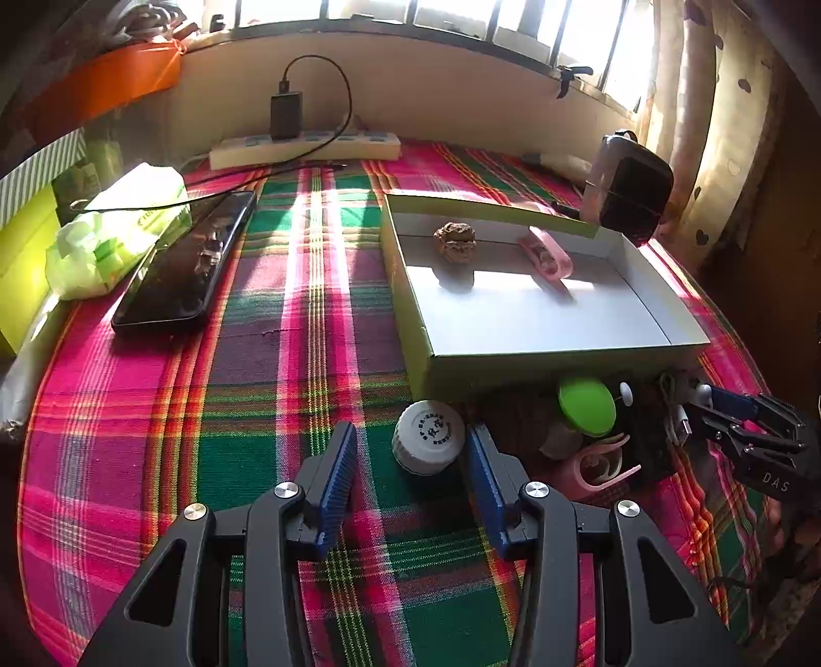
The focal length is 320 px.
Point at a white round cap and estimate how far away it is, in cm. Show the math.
Position in the image: (429, 436)
Endpoints: (416, 475), (441, 402)
Apparent span = sqrt((441 - 416)^2 + (475 - 402)^2) = 77 px
True span: about 3.0 cm
Depth = focal length * true span / apparent span = 320 * 3.0 / 77 = 12.5 cm
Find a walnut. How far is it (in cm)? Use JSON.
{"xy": [454, 242], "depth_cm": 19.8}
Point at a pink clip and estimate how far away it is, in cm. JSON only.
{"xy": [601, 470], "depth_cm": 11.8}
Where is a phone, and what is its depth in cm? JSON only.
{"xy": [185, 267], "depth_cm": 17.2}
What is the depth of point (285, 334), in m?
0.156
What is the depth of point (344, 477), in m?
0.099
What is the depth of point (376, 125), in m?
0.432
